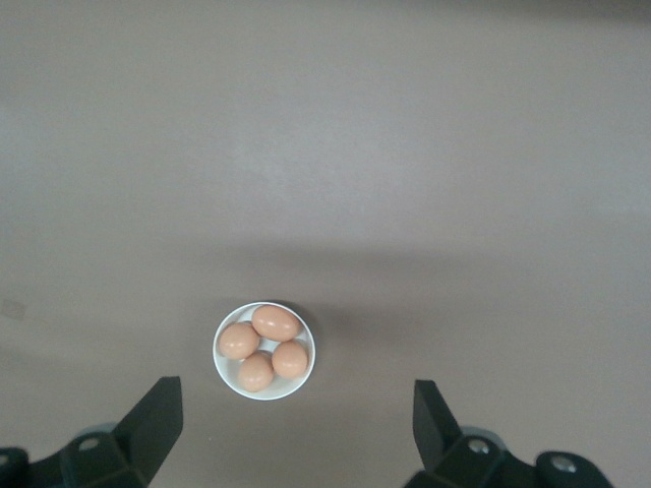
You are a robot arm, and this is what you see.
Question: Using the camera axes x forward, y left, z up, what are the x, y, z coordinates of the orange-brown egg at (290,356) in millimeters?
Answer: (458, 44, -129)

